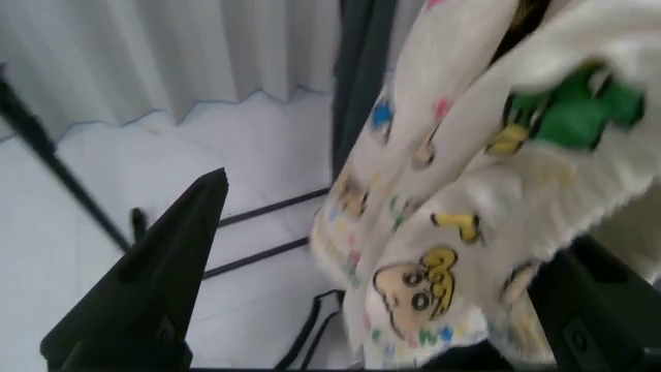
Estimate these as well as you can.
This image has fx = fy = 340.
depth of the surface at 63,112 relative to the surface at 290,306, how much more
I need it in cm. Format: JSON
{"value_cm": 23.7}
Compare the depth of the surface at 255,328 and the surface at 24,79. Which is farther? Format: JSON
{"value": "surface at 24,79"}
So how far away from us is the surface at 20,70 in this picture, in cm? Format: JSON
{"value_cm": 93.9}
